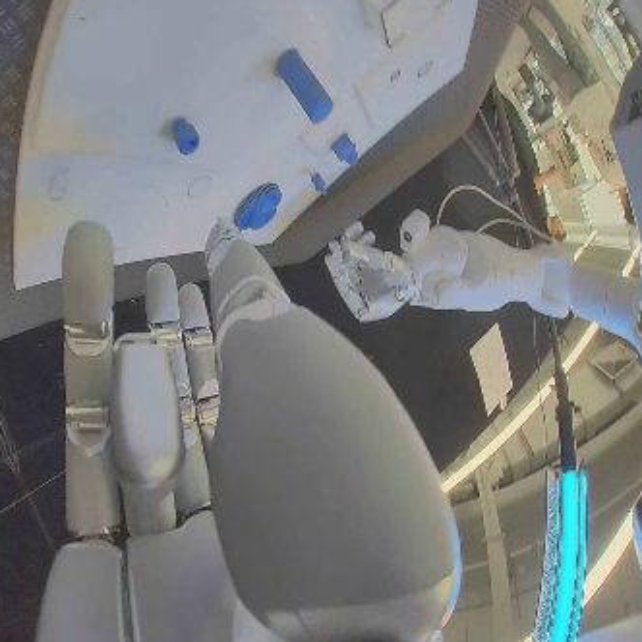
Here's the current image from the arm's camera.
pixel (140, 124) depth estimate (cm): 11
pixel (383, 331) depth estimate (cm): 109
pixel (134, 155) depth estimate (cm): 12
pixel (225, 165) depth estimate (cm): 20
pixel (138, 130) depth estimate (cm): 11
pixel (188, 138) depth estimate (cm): 12
